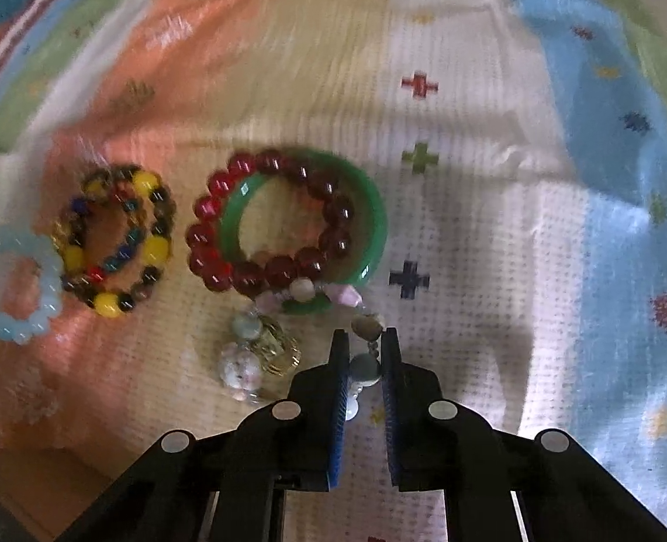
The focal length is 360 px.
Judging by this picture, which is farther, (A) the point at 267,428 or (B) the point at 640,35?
(B) the point at 640,35

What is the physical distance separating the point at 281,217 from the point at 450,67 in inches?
5.04

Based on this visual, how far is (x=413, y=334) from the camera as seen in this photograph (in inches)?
5.33

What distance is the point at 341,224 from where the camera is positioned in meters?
0.146

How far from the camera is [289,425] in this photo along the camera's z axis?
75mm

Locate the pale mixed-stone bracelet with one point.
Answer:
(307,336)

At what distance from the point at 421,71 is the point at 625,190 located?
130 millimetres

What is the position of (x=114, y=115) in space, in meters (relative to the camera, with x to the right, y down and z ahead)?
(-0.148, -0.100, 0.191)

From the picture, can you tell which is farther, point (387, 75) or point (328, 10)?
point (328, 10)

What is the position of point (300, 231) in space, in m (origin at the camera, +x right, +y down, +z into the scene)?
(-0.014, -0.017, 0.155)

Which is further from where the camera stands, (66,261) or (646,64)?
(646,64)

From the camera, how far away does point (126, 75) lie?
201mm

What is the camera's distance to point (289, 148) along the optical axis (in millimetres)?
156

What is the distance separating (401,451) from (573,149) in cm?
17.3

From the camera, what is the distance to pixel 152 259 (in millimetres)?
155

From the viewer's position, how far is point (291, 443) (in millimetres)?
72

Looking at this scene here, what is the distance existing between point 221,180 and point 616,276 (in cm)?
18.9

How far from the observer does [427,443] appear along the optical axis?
71mm
